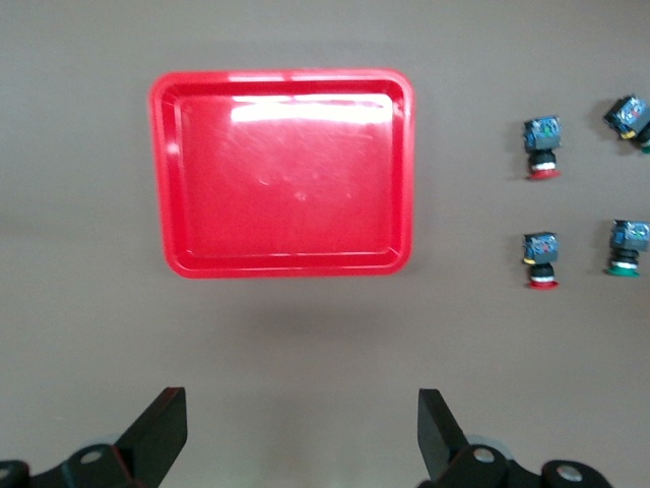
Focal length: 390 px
Prompt: Tell me by how much the spot at (587, 333) is farther from the camera than the spot at (152, 65). [cm] Answer in a sentence.
Response: That's about 8.9 centimeters.

Prompt: From where this photo was taken, how far away is the spot at (257, 242), in cm? Tell me briefly.
Response: Estimated at 56.1 centimeters.

Prompt: Compute the depth of the spot at (462, 240) in camera coordinates. [cm] Tell me briefly.
Response: About 56.9 centimeters.

Prompt: What's the z-distance of the spot at (355, 315) from the camera, in cm? Answer in a sentence.
Response: Its depth is about 59.0 centimeters.

